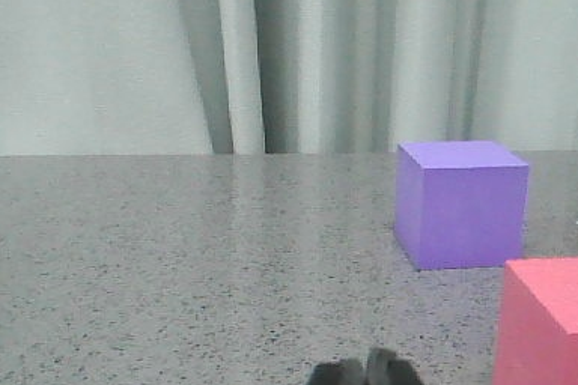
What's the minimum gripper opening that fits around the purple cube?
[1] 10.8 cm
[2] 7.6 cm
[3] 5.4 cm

[2] 7.6 cm

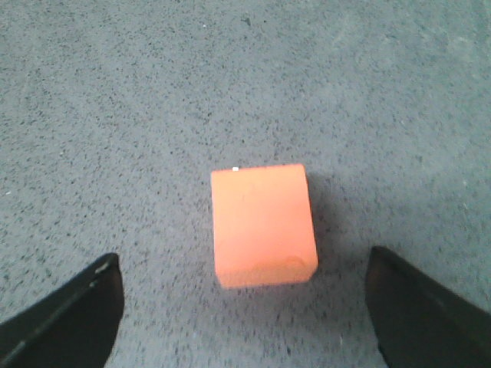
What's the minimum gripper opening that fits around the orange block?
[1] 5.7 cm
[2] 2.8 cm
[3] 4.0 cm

[1] 5.7 cm

